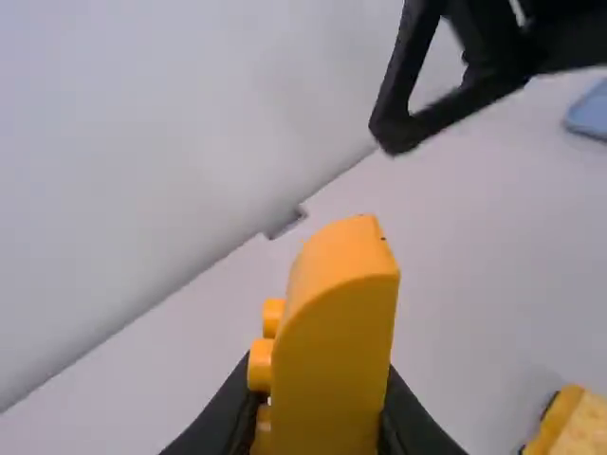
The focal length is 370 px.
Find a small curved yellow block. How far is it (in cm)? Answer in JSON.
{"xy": [334, 336], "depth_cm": 5.8}
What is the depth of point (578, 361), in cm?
29.7
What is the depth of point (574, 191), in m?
0.412
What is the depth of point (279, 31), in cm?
42.9
